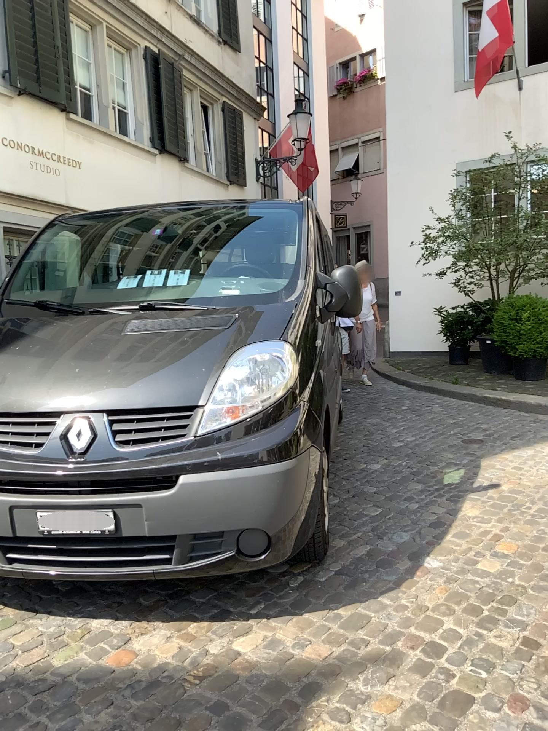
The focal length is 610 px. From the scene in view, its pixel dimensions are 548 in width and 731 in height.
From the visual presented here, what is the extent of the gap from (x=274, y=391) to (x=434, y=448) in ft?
8.48

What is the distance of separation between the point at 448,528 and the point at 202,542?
1554 mm

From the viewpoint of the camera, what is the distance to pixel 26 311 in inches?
124

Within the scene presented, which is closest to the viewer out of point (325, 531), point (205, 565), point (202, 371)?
point (205, 565)

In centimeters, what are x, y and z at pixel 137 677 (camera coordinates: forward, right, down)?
(213, -49, 110)

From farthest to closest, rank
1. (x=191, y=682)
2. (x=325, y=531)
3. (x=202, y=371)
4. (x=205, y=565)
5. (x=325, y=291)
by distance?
(x=325, y=291), (x=325, y=531), (x=202, y=371), (x=205, y=565), (x=191, y=682)

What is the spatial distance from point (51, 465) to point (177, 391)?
0.58 m

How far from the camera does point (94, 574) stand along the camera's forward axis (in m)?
2.46

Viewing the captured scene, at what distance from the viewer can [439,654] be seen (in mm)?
2191

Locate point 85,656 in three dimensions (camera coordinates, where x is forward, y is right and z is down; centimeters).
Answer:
(227, -71, 110)

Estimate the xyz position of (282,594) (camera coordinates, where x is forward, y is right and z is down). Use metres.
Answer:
(2.66, 0.03, 1.01)

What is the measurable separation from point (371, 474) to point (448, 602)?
173 centimetres

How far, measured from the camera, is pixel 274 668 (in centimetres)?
214

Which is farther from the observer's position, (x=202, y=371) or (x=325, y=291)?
(x=325, y=291)

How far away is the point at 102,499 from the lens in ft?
7.86

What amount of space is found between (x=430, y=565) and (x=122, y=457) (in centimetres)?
155

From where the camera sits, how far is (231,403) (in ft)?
8.29

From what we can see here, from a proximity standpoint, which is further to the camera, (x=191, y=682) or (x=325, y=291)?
(x=325, y=291)

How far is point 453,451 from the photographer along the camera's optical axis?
4.73m

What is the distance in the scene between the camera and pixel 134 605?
2629 mm

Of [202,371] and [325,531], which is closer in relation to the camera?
[202,371]

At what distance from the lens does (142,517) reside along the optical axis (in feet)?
7.59

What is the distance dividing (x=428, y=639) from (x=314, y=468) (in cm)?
77
